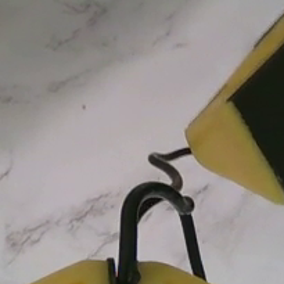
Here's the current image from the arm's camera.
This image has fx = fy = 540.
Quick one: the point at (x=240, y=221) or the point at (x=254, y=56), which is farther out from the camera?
The point at (x=240, y=221).

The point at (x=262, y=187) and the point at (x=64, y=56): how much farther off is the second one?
7.4 in.

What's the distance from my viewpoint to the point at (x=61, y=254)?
12.3 in.

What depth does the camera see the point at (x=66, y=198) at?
12.7 in.

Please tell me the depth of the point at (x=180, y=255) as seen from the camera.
12.8 in.

